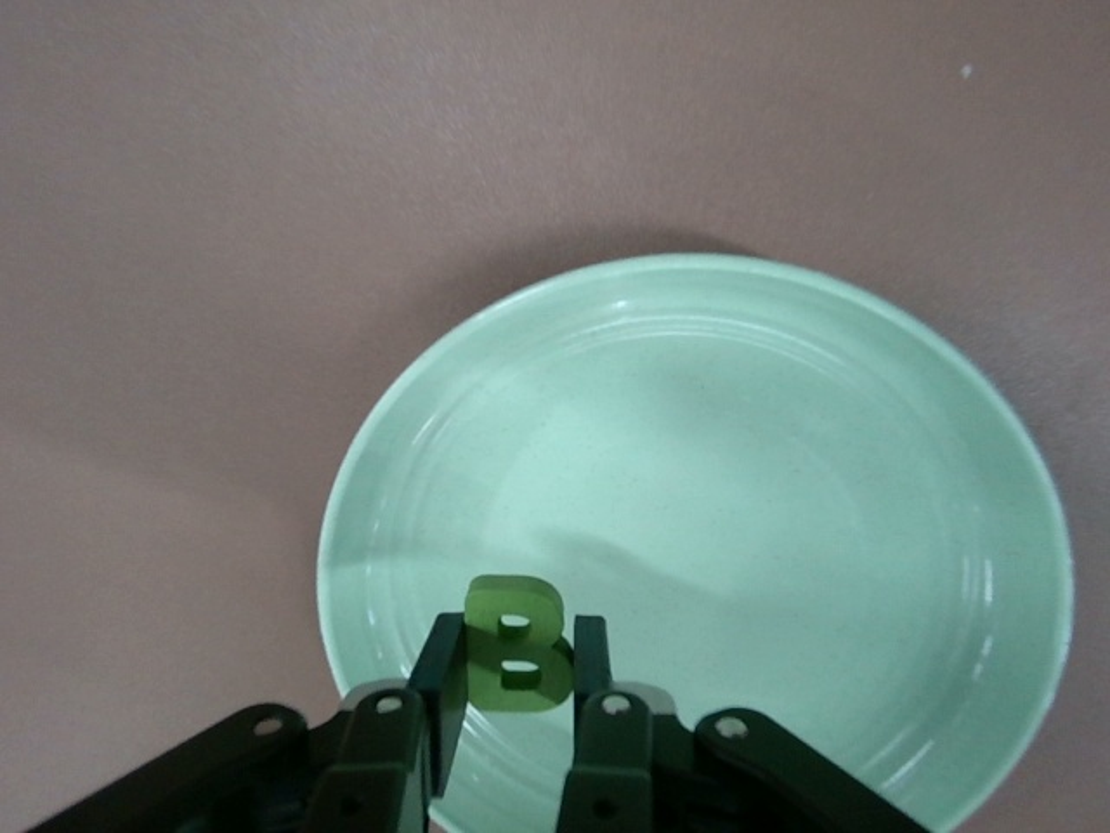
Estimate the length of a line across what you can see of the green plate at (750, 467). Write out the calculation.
Actual span: about 18.3 cm
Edge pixels: (361, 430), (1071, 595)
Span in the image = sqrt((1071 - 361)^2 + (595 - 430)^2) = 729 px
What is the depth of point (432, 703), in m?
0.12
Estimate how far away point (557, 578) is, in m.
0.21
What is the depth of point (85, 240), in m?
0.19
